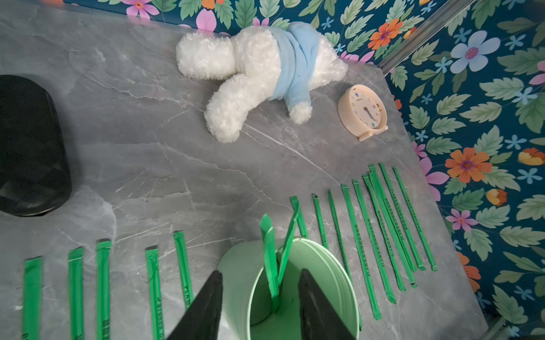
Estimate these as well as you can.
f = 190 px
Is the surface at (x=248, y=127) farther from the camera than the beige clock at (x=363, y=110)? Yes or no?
no
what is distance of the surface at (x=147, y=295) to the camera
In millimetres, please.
235 millimetres
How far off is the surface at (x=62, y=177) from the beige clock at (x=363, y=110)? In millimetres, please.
561 millimetres
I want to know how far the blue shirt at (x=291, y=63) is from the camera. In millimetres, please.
318 millimetres
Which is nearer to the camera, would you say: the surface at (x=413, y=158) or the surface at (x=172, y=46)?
the surface at (x=172, y=46)
